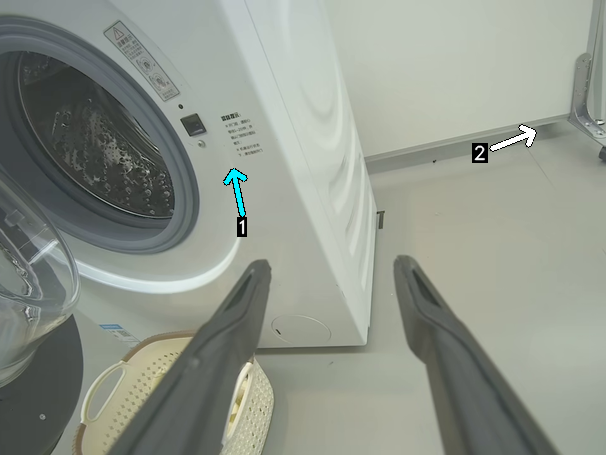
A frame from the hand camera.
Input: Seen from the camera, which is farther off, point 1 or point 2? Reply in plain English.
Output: Point 2 is deeper.
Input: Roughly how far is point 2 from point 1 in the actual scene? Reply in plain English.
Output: Around 98.6cm.
